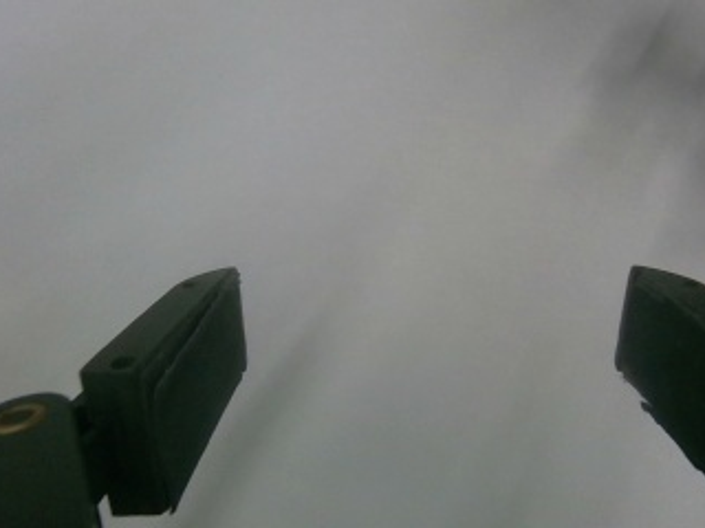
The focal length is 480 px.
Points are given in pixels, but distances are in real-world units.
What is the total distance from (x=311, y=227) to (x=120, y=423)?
0.404ft

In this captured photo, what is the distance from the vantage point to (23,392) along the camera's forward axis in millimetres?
145

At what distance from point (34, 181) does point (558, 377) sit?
202 mm

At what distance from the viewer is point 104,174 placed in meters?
0.17

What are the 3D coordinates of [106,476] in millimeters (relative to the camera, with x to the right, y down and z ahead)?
(-34, 29, 68)

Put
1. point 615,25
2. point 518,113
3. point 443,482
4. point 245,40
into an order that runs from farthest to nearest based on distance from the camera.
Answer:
point 615,25 → point 518,113 → point 245,40 → point 443,482

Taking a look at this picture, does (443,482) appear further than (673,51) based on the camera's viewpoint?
No

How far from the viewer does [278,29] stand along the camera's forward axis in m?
0.21

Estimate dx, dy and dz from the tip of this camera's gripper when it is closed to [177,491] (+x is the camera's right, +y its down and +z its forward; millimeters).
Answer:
(-43, 26, -41)

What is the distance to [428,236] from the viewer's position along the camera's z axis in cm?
19.2

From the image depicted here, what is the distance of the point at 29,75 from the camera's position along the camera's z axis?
0.591ft

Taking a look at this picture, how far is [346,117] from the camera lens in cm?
20.4

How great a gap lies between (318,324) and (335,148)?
0.244 ft

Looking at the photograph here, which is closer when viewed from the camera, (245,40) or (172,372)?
(172,372)

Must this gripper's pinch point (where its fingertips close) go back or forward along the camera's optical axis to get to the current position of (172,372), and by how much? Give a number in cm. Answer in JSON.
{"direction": "back", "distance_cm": 4.2}

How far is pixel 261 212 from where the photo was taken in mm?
180

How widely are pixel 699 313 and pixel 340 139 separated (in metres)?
0.15

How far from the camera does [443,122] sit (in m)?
0.21

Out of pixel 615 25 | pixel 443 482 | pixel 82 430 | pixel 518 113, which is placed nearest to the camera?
pixel 82 430

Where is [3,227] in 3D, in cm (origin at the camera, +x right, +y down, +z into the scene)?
(-11.2, -1.2, 16.0)

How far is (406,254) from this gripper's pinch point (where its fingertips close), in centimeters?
7.6

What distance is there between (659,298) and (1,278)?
0.18 m

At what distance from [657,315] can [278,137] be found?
152 millimetres

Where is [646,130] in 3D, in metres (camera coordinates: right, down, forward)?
(0.157, -0.071, 0.245)

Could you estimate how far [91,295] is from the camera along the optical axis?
0.16 m

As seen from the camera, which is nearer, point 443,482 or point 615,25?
point 443,482

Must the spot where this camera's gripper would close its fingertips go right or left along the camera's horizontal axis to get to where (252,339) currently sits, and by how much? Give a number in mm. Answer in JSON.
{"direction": "left", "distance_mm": 50}
